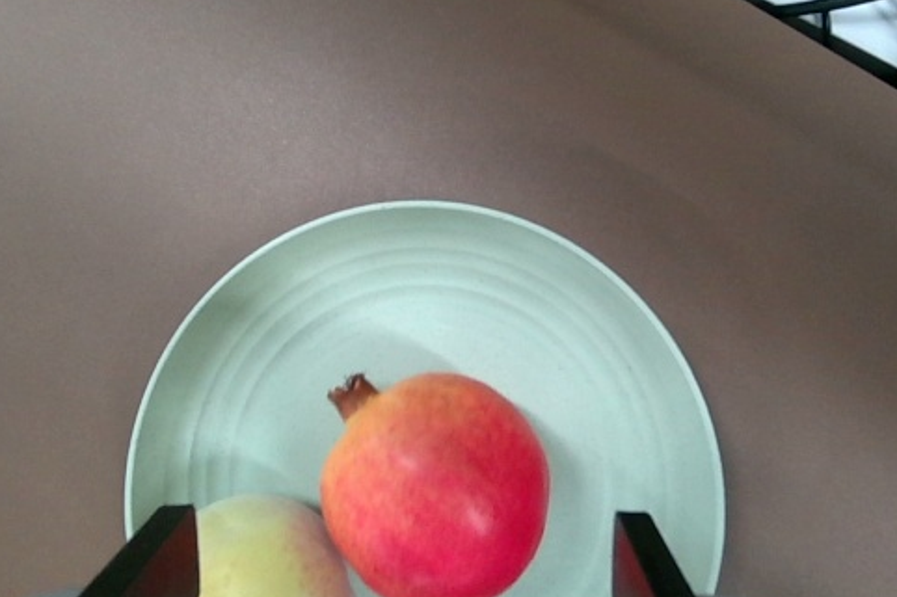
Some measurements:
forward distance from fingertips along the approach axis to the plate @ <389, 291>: 136 millimetres
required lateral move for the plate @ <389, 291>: Left
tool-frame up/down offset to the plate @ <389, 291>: Up by 34 millimetres
